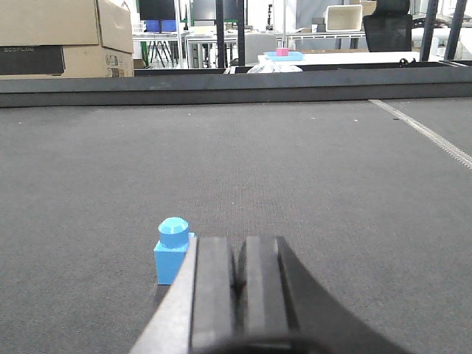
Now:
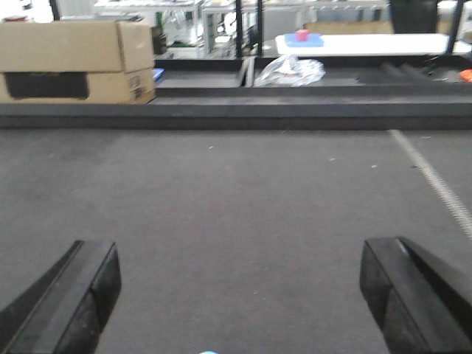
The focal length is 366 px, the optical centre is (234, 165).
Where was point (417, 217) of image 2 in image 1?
[402, 150]
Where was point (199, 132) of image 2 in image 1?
[178, 105]
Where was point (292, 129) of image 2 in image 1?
[272, 101]
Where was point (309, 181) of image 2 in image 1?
[290, 131]
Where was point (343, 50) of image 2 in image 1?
[322, 61]
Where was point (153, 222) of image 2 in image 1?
[123, 161]
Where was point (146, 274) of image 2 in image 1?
[112, 195]
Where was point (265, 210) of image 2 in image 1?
[244, 150]
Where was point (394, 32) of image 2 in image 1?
[370, 50]
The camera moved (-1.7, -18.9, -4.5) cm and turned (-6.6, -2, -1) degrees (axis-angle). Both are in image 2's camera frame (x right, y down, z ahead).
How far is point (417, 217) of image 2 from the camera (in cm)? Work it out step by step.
In image 1: (402, 150)
Lens distortion: small
Without the rotation = (402, 150) rotated by (6.6, 2, 1) degrees = (420, 110)
Parallax in y = 110 − 217 = -107 px
Pixels from centre = 110 − 165 = -55 px
Depth = (focal length × move down − pixels from centre × move ahead) ÷ parallax = (366 × (-18.9) − (-55) × (-4.5)) ÷ (-107) = (-6917.4 − 247.5) ÷ (-107) = -7164.9 ÷ (-107) = 67.0 cm
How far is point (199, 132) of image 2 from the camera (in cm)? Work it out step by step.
In image 1: (178, 105)
Lens distortion: small
Without the rotation = (178, 105) rotated by (6.6, 2, 1) degrees = (191, 60)
Parallax in y = 60 − 132 = -72 px
Pixels from centre = 60 − 165 = -105 px
Depth = (focal length × move down − pixels from centre × move ahead) ÷ parallax = (366 × (-18.9) − (-105) × (-4.5)) ÷ (-72) = (-6917.4 − 472.5) ÷ (-72) = -7389.9 ÷ (-72) = 102.6 cm
